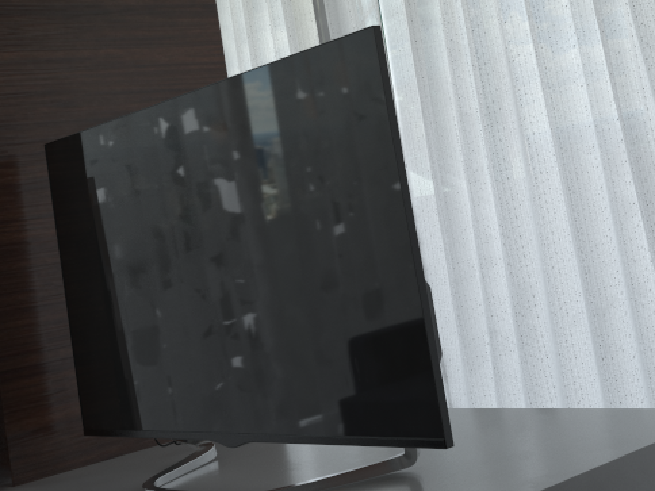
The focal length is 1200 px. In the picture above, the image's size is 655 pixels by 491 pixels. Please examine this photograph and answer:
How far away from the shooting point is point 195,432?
2558 mm

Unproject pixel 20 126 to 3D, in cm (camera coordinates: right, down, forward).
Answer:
(-77, -30, 300)

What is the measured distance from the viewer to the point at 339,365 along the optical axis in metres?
2.17

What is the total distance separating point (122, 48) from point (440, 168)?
43.5 inches

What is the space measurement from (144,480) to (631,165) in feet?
4.90

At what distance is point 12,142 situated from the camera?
2.98 meters

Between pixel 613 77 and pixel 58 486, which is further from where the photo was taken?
pixel 613 77

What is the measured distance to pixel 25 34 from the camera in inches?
119

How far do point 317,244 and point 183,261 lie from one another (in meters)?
0.45

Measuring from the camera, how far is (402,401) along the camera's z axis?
80.8 inches

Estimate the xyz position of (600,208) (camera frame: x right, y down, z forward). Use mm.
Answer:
(771, -104, 3381)

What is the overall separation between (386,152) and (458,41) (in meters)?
1.78

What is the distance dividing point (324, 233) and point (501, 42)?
1.63 meters

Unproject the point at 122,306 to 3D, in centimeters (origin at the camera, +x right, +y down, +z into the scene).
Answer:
(-46, 13, 273)

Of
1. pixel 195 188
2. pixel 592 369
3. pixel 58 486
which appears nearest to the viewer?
pixel 195 188

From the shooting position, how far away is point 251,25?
4.41 metres

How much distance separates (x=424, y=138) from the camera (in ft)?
12.7

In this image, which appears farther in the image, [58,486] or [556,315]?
[556,315]

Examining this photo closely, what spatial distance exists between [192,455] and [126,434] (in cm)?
16

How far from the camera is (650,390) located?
3297 millimetres

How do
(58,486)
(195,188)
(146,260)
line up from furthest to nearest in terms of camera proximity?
(58,486)
(146,260)
(195,188)

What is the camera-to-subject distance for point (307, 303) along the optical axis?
2.21m

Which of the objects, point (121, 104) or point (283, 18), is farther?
point (283, 18)
